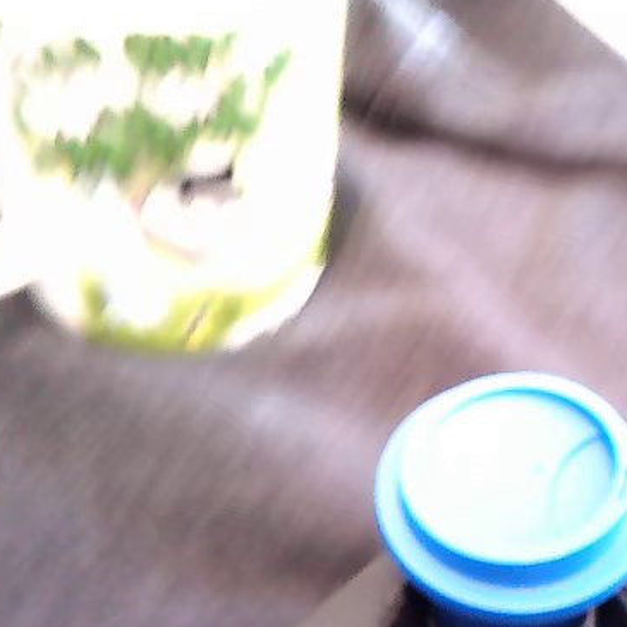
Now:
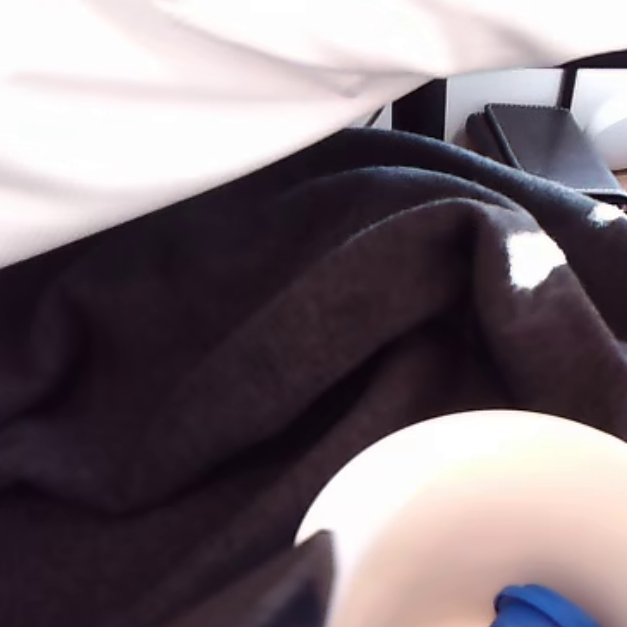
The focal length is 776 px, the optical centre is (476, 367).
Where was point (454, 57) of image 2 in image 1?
out of view
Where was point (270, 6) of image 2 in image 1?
out of view
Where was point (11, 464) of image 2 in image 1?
out of view
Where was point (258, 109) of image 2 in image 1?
out of view
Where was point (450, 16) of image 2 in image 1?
out of view
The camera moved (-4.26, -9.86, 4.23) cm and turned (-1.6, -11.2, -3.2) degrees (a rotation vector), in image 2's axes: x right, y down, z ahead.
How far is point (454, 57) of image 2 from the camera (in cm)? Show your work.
Same point in image 1: out of view, so can't triangulate
Depth ≈ 21.7 cm
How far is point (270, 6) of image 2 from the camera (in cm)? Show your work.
Same point in image 1: out of view, so can't triangulate
Depth ≈ 20.1 cm
